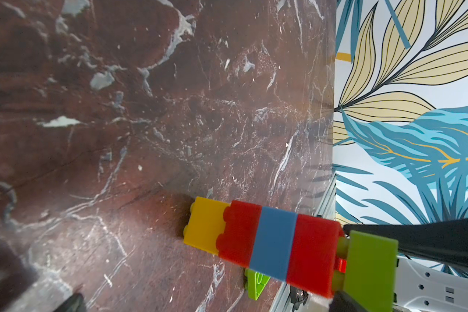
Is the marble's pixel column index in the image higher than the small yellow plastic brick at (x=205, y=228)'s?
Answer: No.
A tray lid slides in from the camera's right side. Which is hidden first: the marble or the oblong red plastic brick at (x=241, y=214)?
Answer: The oblong red plastic brick.
